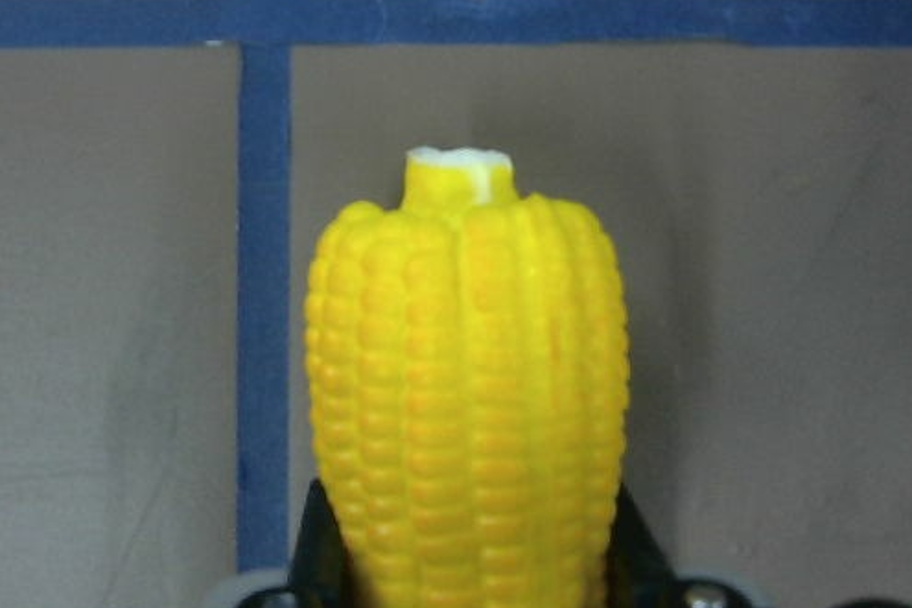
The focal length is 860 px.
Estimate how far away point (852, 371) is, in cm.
16.5
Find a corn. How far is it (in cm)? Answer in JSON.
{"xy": [465, 338], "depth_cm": 11.6}
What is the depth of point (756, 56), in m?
0.16
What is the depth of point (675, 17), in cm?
16.3
